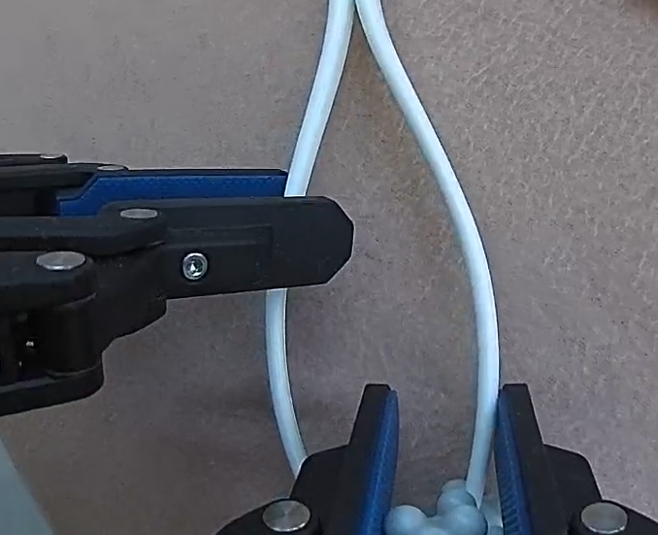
Out of the point at (107, 473) and the point at (185, 202), the one further from the camera is the point at (107, 473).
In camera coordinates, the point at (375, 36) has a depth of 0.150 m.
The z-distance from the camera to the point at (319, 226) is 0.118 m.
A string stretched from the point at (185, 202) to the point at (220, 267) would measure 0.015 m.
The distance from the camera to the point at (485, 164) comes out to 0.144 m.
